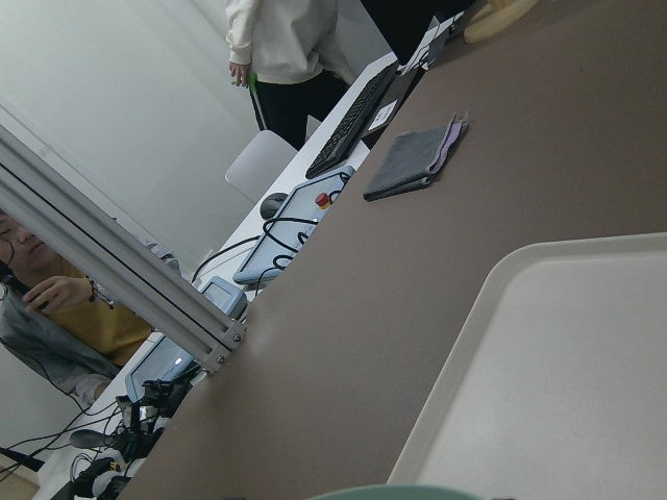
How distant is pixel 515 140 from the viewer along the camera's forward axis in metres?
0.524

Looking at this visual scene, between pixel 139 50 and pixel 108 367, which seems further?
pixel 139 50

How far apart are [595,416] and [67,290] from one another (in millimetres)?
1323

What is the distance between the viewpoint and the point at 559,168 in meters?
0.439

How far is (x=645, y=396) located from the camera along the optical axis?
0.255 m

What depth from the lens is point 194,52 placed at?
2.649 metres

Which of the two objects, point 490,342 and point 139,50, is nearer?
point 490,342

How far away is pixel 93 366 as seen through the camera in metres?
1.437

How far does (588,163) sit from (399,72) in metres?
1.045

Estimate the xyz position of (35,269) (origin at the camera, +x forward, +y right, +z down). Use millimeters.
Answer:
(1238, -763, 42)

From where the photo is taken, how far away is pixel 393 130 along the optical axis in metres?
0.796

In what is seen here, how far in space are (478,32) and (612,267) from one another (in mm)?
625

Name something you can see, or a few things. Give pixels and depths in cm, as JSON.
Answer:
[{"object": "tray", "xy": [563, 376], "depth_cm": 29.4}]

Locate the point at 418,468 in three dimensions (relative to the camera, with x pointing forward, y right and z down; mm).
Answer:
(315, 55, 140)

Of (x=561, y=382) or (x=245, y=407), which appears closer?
(x=561, y=382)

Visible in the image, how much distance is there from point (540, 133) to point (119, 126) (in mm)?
2374

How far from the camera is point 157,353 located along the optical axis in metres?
1.037

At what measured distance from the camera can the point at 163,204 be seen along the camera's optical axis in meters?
2.541
